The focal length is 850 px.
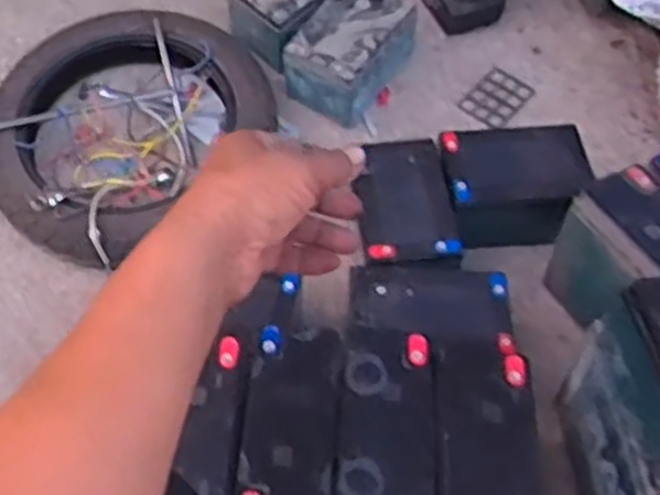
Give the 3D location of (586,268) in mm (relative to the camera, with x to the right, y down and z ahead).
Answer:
(252, 16, 916)

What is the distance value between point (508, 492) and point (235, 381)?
0.223m

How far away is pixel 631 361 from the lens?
0.710 m

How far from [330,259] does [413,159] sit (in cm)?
44.1

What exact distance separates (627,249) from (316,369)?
0.326m

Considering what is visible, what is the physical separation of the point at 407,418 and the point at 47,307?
43.9cm

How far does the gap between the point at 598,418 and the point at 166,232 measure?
0.520 meters

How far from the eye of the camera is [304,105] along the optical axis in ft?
3.551

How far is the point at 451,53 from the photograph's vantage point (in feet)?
3.729

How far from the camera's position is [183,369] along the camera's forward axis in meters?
0.401

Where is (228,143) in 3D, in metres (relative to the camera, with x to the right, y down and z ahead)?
(-0.059, -0.060, 0.481)

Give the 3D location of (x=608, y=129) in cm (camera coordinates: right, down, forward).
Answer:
(34.2, -15.3, 112.2)

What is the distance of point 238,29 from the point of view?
108.3 centimetres

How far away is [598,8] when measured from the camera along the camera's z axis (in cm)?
118.0

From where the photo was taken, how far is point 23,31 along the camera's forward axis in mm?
1116

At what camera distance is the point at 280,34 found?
1043 millimetres

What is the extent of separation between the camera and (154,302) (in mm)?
396

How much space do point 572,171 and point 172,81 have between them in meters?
0.488
